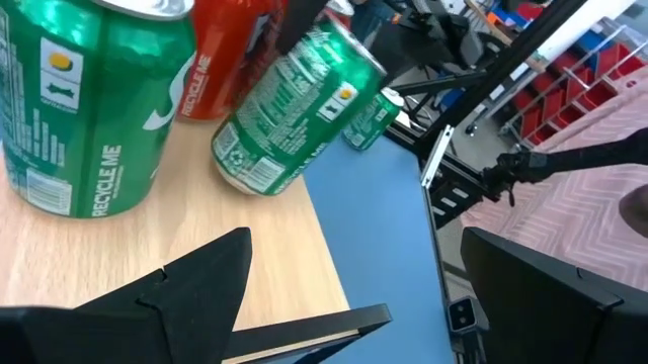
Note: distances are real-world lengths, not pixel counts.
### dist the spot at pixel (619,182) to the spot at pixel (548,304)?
Roughly 2.632 meters

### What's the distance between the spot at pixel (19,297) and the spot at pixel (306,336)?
Roughly 0.142 meters

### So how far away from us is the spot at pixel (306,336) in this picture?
Roughly 0.175 meters

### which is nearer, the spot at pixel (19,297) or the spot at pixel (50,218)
The spot at pixel (19,297)

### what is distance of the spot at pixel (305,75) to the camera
Roughly 0.186 meters

